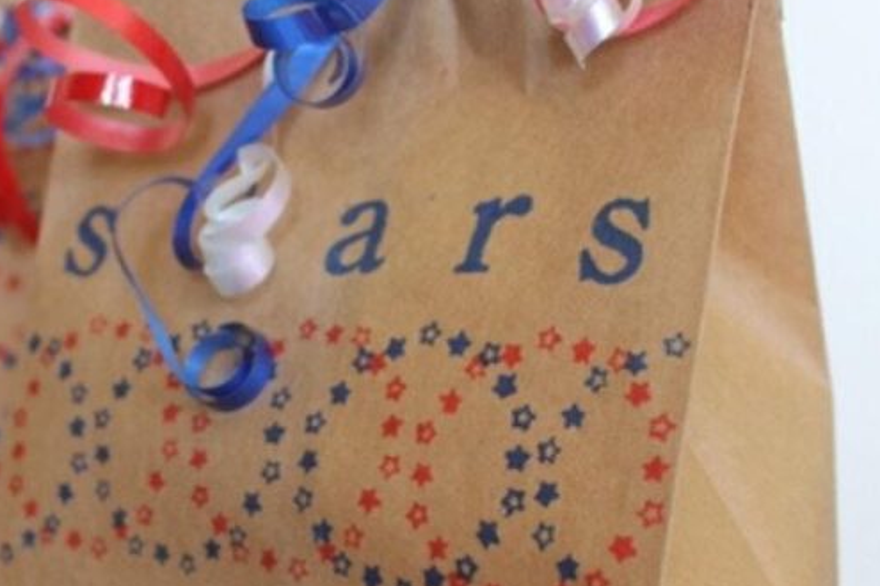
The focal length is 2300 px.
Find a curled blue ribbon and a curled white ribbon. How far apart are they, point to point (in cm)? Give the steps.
Curled blue ribbon: pixel (290, 82), depth ~ 46.0 cm
Curled white ribbon: pixel (244, 221), depth ~ 46.1 cm
Offset in the image plane ~ 2.9 cm
Depth offset = 46.1 - 46.0 = 0.1 cm
Straight-line distance = sqrt(offset in the image plane**2 + depth offset**2) = sqrt(2.9**2 + 0.1**2) = 2.9 cm
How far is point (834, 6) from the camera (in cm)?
55.6
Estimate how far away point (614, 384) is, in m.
0.417
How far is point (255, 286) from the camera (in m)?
0.464
